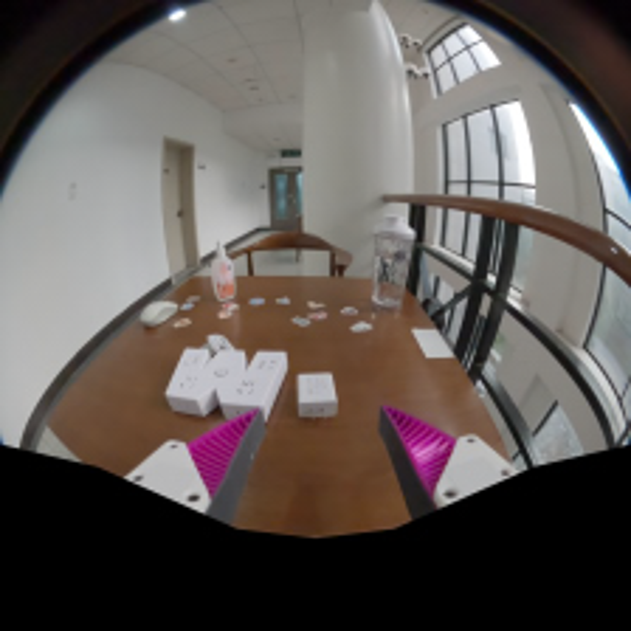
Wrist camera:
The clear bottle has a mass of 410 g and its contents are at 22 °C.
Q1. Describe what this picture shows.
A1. A gripper with magenta ridged fingers faces a brown wooden table holding white blocks, a clear bottle, a smaller bottle and scattered small flat pieces, in a white-walled corridor beside a railing and windows.

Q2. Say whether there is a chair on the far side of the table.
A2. Yes, a wooden chair is on the far side of the table.

Q3. Camera distance of the point at (x=387, y=274)?
A3. The camera is 49.6cm from the point at (x=387, y=274).

Q4. Is the small white cube at (x=316, y=395) located more distant from the camera compared to the flat white sheet at (x=429, y=342)?
A4. No

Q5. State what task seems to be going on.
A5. Handling white blocks on a table

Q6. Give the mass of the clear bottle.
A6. 410 g

